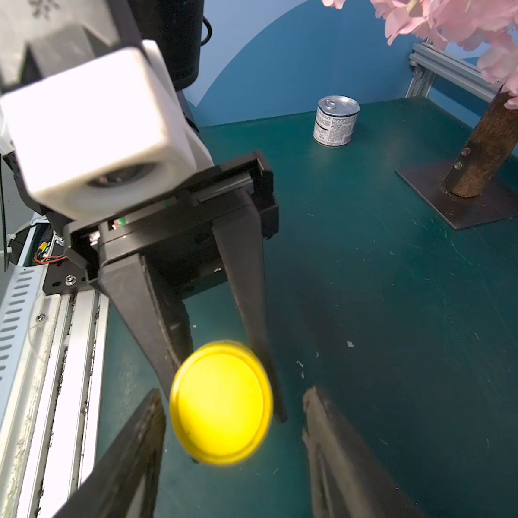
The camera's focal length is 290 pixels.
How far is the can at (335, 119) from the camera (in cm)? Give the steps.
Physical size ~ 9.6 cm
Edge pixels: (330, 146), (341, 96)
Size in the image = sqrt((341 - 330)**2 + (146 - 96)**2) = 51 px
Distance from the camera = focal length * physical size / size in the image = 290 * 9.6 / 51 = 54.6 cm
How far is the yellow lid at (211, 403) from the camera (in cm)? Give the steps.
Physical size ~ 3.3 cm
Edge pixels: (169, 403), (272, 403)
Size in the image = 272 - 169 = 103 px
Distance from the camera = focal length * physical size / size in the image = 290 * 3.3 / 103 = 9.3 cm
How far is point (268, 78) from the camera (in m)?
0.619
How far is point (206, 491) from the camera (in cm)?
24.1
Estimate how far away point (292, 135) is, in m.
0.618
